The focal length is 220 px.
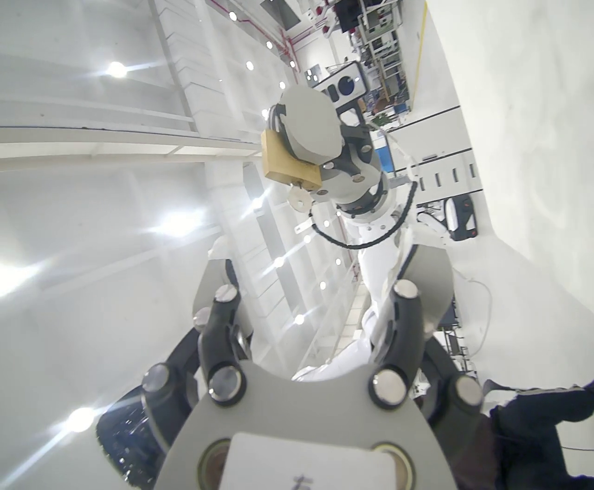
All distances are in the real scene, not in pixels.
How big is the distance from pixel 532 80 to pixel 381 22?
4.386m

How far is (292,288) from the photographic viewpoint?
469.2cm

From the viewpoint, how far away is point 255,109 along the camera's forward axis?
4.658 metres

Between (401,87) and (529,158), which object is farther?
(401,87)

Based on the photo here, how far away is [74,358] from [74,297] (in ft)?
2.056

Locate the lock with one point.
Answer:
(288, 163)

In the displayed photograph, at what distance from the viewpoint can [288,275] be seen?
183.48 inches

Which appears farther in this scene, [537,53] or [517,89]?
[517,89]

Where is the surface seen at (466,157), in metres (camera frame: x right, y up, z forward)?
(1.181, 0.527, 1.569)

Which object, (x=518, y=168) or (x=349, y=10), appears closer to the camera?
(x=518, y=168)

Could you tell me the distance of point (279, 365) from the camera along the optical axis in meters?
4.077

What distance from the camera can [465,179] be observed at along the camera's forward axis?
62.72 inches

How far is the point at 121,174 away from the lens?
102.83 inches

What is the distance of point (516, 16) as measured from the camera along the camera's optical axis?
0.206 metres

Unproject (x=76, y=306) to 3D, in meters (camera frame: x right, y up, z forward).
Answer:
(-2.345, -0.775, 2.115)

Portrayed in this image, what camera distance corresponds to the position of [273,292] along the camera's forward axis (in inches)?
164.21

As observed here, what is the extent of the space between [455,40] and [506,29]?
0.202m

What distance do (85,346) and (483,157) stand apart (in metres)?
3.420
